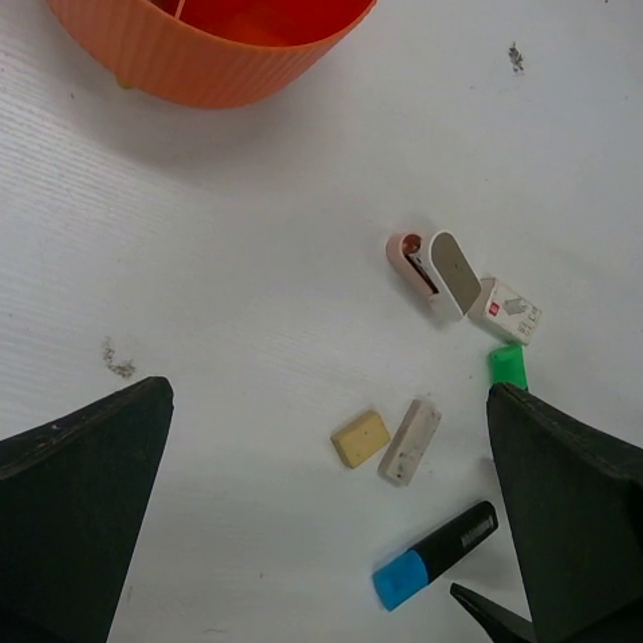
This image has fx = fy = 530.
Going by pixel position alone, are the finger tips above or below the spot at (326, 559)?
above
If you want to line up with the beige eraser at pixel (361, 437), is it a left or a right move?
right
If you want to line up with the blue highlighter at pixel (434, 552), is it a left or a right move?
right
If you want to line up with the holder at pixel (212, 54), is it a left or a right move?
left
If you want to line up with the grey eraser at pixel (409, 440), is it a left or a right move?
right
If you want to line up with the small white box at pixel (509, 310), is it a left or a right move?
right
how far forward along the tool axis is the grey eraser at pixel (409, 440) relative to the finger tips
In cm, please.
7.9
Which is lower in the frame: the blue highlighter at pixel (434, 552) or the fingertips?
the blue highlighter at pixel (434, 552)
